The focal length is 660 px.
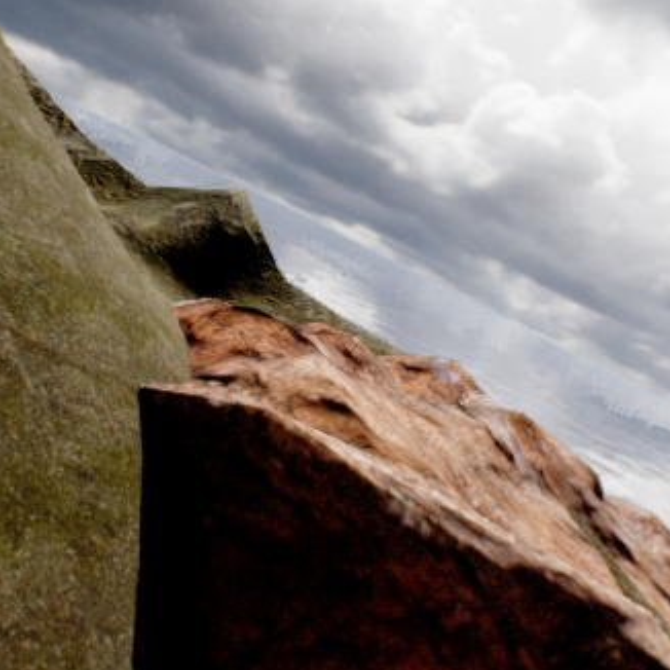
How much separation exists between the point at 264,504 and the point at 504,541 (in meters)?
4.53

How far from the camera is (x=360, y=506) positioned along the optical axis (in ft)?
40.3

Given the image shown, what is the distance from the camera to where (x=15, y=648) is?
8500 mm

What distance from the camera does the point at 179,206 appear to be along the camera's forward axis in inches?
1266

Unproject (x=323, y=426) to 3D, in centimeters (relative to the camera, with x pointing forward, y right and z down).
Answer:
(1411, -28, 183)

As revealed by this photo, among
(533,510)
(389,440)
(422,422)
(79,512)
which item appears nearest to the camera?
(79,512)

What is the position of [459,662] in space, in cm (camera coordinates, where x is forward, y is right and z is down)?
(1190, 202, 537)

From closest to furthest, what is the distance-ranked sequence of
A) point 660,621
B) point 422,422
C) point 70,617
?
point 70,617
point 422,422
point 660,621

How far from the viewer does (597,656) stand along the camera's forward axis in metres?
11.9

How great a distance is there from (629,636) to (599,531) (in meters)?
18.6

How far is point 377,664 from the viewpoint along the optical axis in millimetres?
11738

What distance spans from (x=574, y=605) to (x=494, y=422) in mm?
11464

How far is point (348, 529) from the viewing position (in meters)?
12.1

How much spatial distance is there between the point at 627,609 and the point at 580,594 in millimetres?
843

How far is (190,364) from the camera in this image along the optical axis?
621 inches

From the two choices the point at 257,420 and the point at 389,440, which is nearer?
the point at 257,420

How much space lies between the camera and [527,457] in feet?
86.1

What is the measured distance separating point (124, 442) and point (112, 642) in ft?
10.1

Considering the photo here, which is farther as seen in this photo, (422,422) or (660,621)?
(660,621)

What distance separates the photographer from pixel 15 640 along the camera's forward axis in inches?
336

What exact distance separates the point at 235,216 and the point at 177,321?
16.1 m

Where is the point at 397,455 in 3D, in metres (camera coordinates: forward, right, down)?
(15.00, 1.33, 2.54)

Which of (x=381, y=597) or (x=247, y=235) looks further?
(x=247, y=235)
